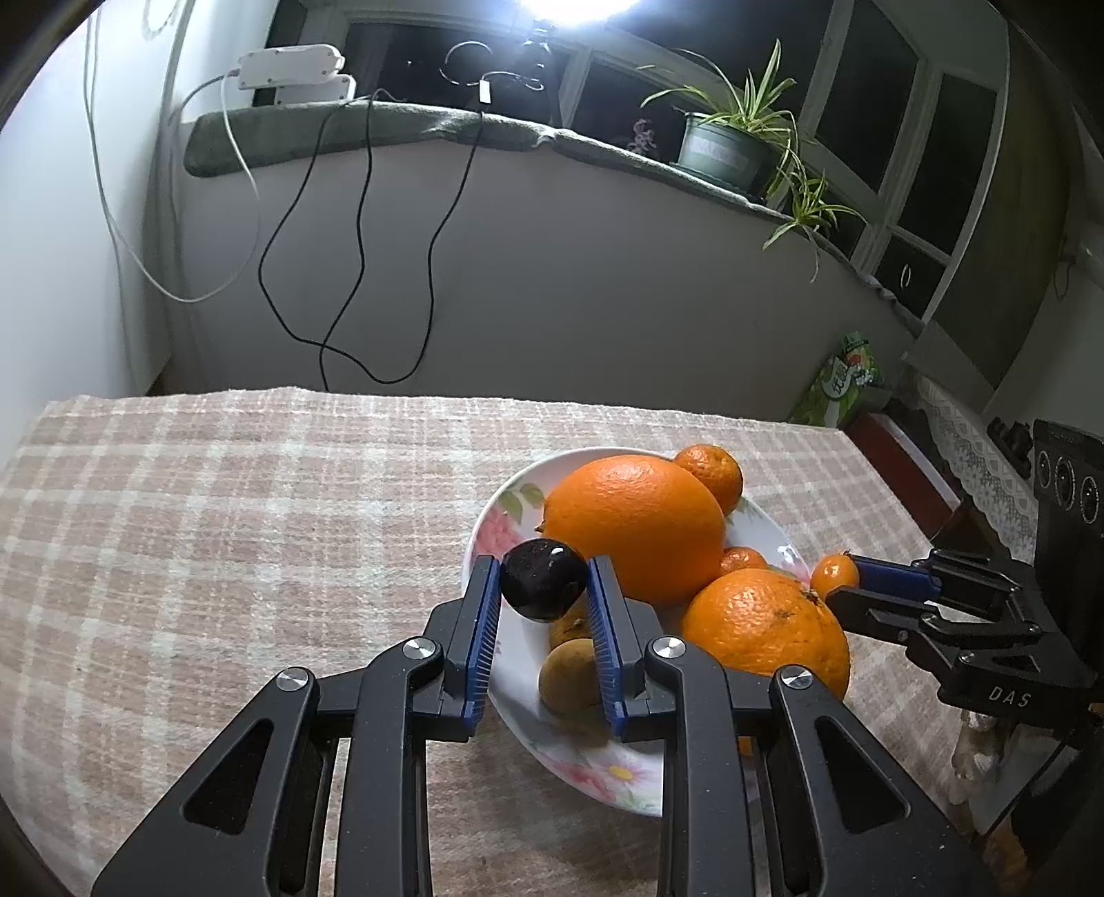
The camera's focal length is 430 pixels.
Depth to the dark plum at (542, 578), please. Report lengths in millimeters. 111 mm.
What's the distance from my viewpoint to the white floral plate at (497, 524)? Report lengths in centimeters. 17 cm.
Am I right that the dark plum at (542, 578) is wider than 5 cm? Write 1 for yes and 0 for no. 0
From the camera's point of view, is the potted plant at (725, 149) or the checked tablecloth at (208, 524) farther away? The potted plant.
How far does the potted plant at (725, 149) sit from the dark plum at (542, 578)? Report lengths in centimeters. 67 cm.
